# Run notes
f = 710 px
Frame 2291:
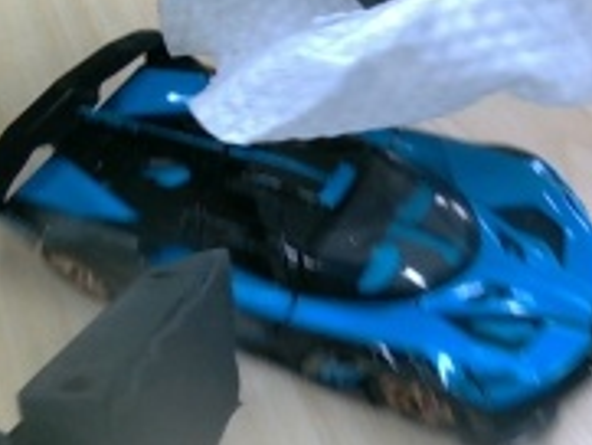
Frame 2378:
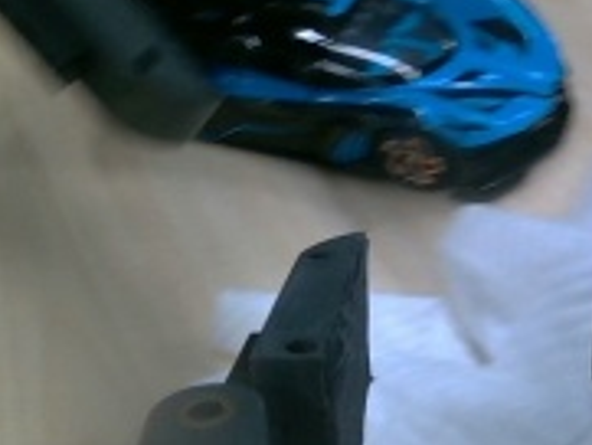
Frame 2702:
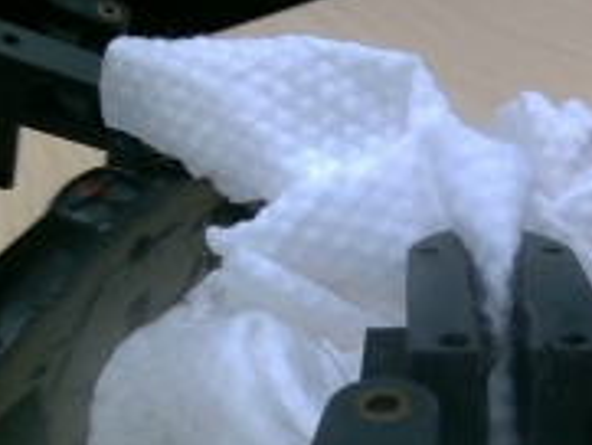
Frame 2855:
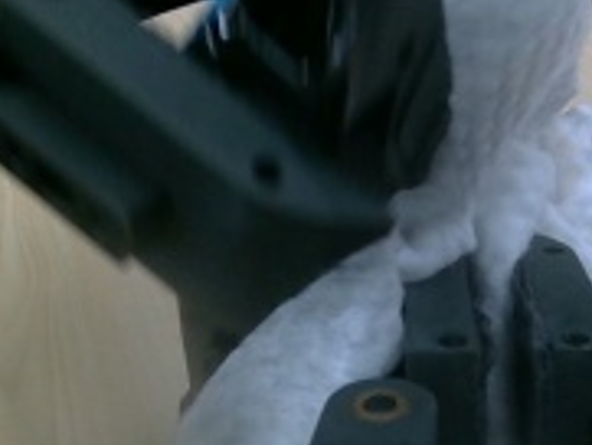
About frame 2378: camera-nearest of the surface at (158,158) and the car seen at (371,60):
the car seen at (371,60)
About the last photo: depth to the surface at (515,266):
91 millimetres
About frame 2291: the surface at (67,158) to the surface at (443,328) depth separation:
47 millimetres
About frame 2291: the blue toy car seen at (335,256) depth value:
155 millimetres
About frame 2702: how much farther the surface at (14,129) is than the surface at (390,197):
83 millimetres
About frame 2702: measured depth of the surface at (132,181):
132 millimetres
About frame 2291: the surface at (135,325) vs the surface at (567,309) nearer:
the surface at (135,325)
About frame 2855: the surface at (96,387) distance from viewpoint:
249 millimetres
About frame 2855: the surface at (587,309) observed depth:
77 millimetres
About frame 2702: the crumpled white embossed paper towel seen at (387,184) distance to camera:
107 millimetres
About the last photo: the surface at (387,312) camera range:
88 millimetres
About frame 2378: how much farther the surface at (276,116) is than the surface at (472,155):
26 millimetres
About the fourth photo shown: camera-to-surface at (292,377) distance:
87 millimetres
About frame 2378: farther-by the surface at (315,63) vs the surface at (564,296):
38 millimetres
